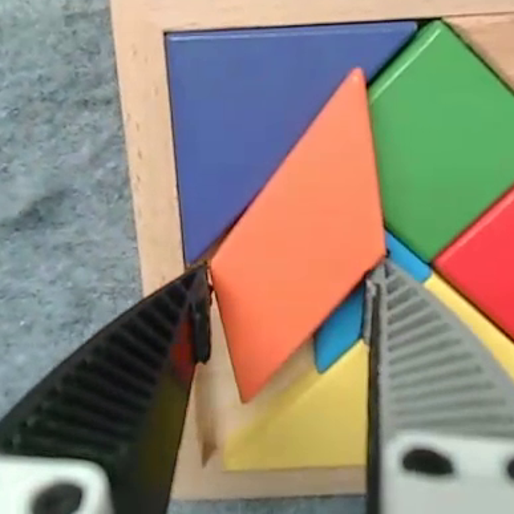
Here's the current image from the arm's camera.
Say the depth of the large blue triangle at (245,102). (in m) roughly 0.115 m
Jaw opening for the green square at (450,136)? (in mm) roughly 34 mm
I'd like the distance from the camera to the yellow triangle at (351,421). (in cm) roughly 13.6 cm
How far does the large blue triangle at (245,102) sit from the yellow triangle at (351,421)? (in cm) roughly 7.6 cm
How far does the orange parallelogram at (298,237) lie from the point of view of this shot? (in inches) roughly 4.6 in
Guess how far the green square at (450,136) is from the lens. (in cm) roughly 11.5 cm
